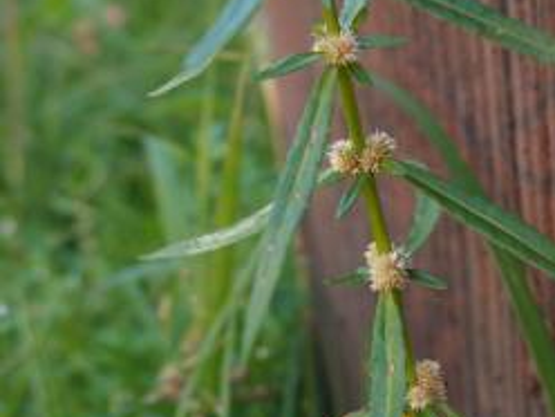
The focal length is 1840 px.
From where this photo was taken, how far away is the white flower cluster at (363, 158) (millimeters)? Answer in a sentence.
In this image, the depth of the white flower cluster at (363, 158) is roughly 284 millimeters.
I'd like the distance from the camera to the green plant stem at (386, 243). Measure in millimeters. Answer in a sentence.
Relative to the camera, the green plant stem at (386, 243) sits at a depth of 288 millimeters.
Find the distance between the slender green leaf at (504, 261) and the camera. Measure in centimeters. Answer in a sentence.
The slender green leaf at (504, 261) lies at roughly 32.7 centimeters from the camera.
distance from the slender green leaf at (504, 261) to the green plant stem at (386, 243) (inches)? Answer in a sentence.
In the real scene, the slender green leaf at (504, 261) and the green plant stem at (386, 243) are separated by 1.8 inches, point to point.
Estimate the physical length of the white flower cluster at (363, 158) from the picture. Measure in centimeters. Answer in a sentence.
Along its longest axis, the white flower cluster at (363, 158) measures 1.1 centimeters.
